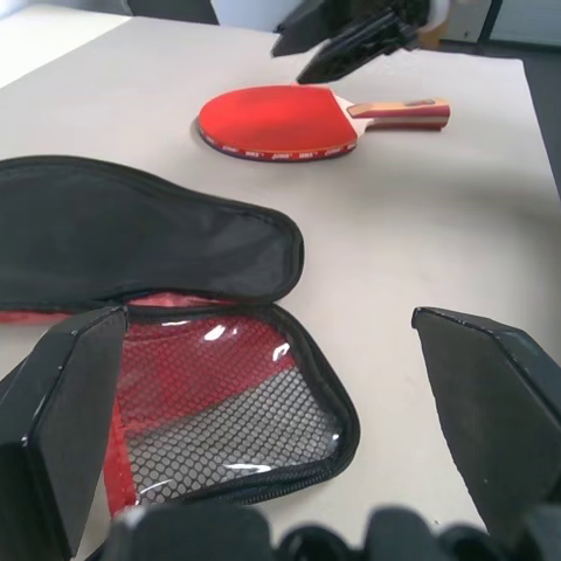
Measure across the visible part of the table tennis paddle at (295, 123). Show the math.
Actual size: about 24.5 cm
Edges: (198, 123), (447, 123)
Size in the image = 447 - 198 = 249 px
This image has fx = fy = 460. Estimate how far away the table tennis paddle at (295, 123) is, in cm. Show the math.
Distance from the camera = focal length * actual size / size in the image = 460 * 24.5 / 249 = 45.3 cm
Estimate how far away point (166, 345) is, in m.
0.248
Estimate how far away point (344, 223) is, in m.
0.352
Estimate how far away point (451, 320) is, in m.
0.089
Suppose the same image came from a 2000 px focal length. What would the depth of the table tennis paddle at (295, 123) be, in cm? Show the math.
Distance from the camera = focal length * actual size / size in the image = 2000 * 24.5 / 249 = 196.8 cm
